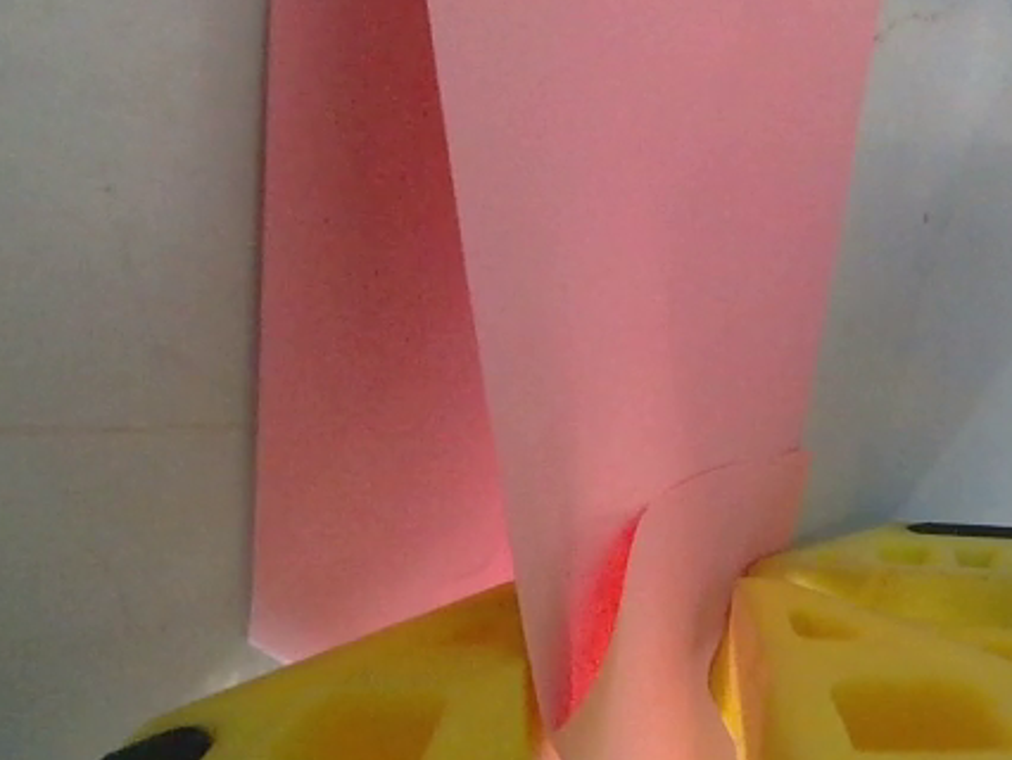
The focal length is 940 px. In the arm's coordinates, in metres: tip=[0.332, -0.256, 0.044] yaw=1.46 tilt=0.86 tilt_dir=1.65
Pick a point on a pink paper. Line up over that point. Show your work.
Pink paper: pixel (381, 528)
Where the gripper would land: (557, 578)
Gap right in the image ≈ -0.014 m
Gap up in the image ≈ 0.009 m
Image right, in the arm's axes = (cos(yaw), sin(yaw)) = (cos(1.46), sin(1.46)) = (0.111, 0.994)
Image up, in the arm's axes = (-sin(yaw), cos(yaw)) = (-0.994, 0.111)
Move = gap right × image right + gap up × image up = -0.014 × (0.111, 0.994) + 0.009 × (-0.994, 0.111) = (-0.010, -0.013) m
New position = tip + move = (0.332, -0.256) + (-0.010, -0.013) = (0.322, -0.269) m
Distance to move = √((-0.010)² + (-0.013)²) = 0.016 m
Lined up to begin with (within 0.02 m)? 0.016 < 0.02, so yes
